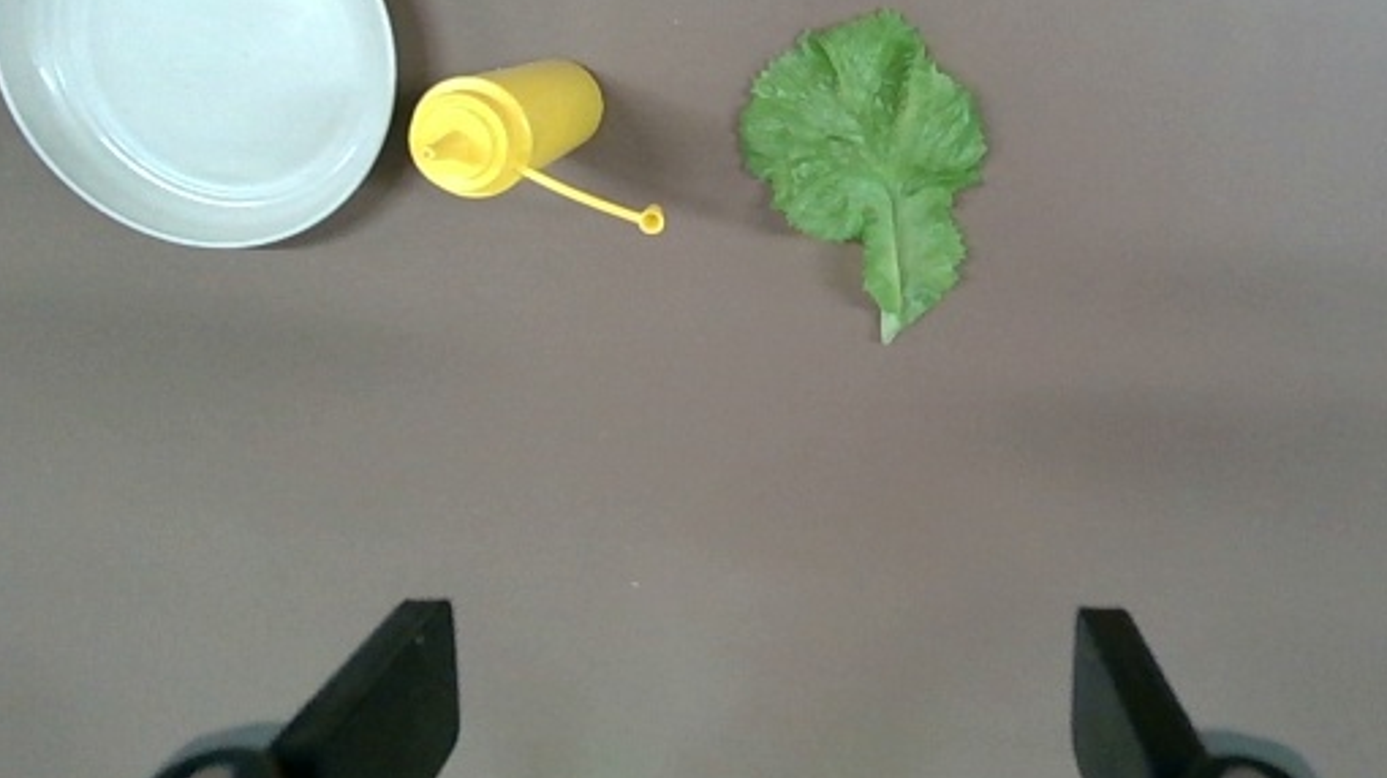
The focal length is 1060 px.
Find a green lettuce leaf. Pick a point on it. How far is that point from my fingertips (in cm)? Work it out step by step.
Where the fingertips would meet: at (774, 632), depth: about 16.4 cm
Green lettuce leaf: at (866, 142), depth: about 53.1 cm
Forward = object depth - fingertip depth = 53.1 - 16.4 = 36.7 cm
Right of the fingertips: about 2.2 cm
Down from the fingertips: about -11.3 cm
Total distance = sqrt(forward^2 + right^2 + down^2) = sqrt(36.7^2 + 2.2^2 + (-11.3)^2) = 38.5 cm
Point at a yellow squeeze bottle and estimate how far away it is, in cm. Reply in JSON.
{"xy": [485, 134], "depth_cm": 39.9}
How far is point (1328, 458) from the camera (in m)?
0.594
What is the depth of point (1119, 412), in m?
0.587
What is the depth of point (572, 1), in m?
0.531
